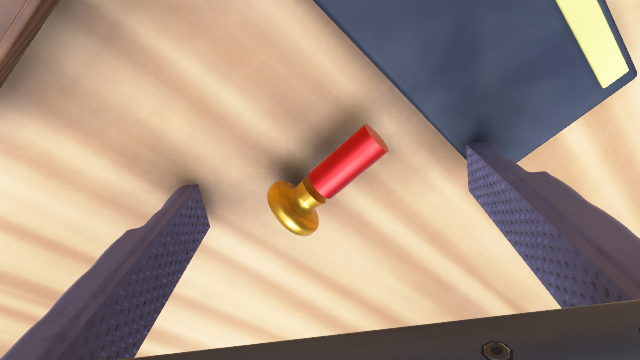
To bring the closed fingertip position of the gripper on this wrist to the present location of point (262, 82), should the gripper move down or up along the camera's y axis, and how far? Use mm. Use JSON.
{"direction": "up", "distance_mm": 45}

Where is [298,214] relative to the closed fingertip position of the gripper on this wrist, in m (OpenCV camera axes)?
(-0.016, 0.012, -0.015)

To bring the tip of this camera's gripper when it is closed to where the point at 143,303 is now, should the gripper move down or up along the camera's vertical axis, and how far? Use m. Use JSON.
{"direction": "down", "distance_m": 0.038}

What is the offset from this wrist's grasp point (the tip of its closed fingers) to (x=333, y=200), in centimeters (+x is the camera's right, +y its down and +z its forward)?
(0.1, 0.8, 2.4)

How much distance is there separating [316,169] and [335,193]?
1.4cm

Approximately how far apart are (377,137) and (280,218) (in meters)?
0.06

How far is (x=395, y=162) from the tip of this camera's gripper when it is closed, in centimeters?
3.8

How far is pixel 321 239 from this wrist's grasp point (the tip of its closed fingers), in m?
0.05

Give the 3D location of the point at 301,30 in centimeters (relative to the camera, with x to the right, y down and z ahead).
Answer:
(-0.7, -6.0, 17.2)

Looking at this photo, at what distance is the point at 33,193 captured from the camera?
0.20 meters

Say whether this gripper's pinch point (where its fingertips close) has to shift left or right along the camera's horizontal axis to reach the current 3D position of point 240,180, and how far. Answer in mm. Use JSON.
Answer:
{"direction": "left", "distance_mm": 46}

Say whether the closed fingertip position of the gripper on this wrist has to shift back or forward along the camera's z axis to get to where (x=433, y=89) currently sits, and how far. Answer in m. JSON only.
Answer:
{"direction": "back", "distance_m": 0.030}

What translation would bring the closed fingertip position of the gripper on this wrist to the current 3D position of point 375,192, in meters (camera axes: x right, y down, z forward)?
(0.024, 0.003, 0.026)

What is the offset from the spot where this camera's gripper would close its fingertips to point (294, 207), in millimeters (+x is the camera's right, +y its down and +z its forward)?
(-18, 9, -15)

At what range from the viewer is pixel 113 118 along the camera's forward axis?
0.599ft

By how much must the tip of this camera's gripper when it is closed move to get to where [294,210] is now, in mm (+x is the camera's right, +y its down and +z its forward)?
(-18, 10, -16)

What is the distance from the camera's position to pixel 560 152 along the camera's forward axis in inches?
9.35

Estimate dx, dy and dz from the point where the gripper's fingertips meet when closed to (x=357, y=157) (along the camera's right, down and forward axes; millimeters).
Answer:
(10, -13, -26)

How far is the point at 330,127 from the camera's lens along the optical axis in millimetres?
203

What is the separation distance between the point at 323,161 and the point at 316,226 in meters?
0.03
